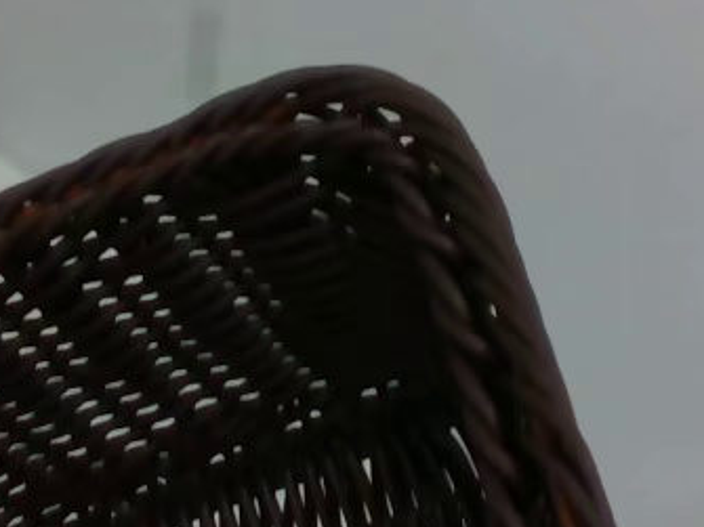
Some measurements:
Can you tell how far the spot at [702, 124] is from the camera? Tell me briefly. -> Around 17.7 inches.
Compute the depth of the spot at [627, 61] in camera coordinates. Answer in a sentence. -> The depth is 18.2 inches.
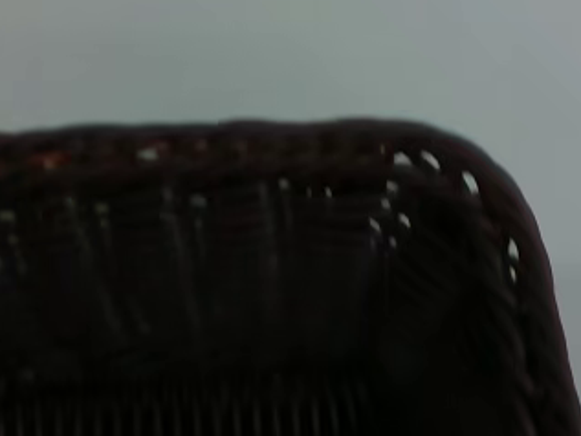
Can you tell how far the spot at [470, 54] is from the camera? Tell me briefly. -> Around 16.4 inches.
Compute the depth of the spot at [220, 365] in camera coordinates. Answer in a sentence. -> The depth is 14.2 inches.
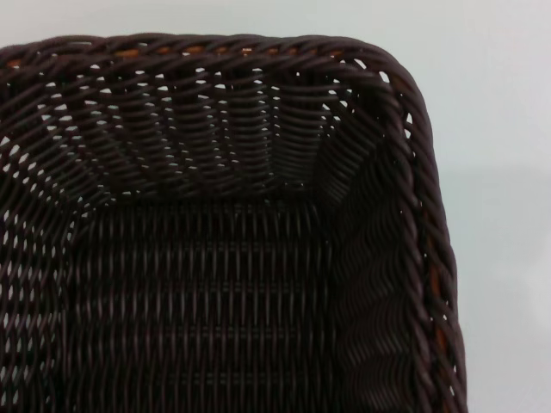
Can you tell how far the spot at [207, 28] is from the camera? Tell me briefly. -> Around 14.0 inches.
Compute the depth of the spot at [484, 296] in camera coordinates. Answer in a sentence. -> The depth is 12.3 inches.
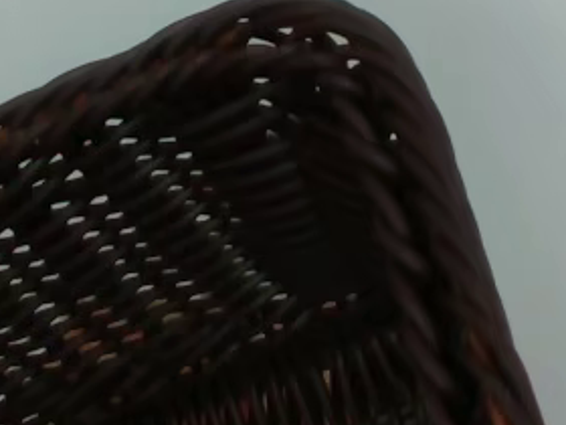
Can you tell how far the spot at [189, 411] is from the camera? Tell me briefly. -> Around 14.5 inches.
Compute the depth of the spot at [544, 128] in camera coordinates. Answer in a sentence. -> The depth is 17.0 inches.
